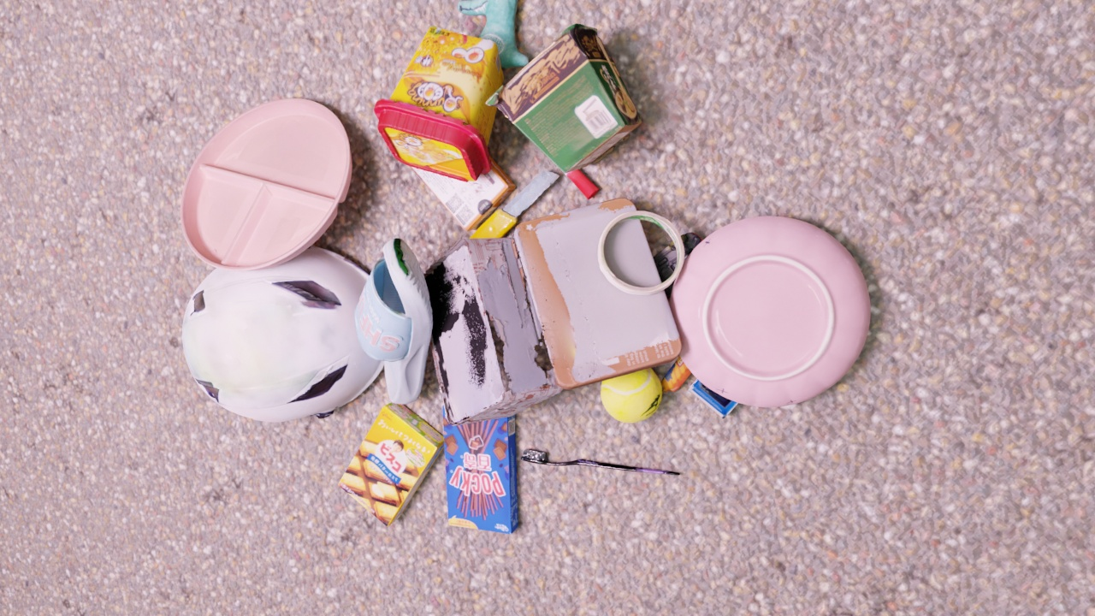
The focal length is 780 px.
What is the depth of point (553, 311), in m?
0.74
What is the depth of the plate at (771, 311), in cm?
76.4
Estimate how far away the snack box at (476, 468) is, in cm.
94.4
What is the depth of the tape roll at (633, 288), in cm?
77.9
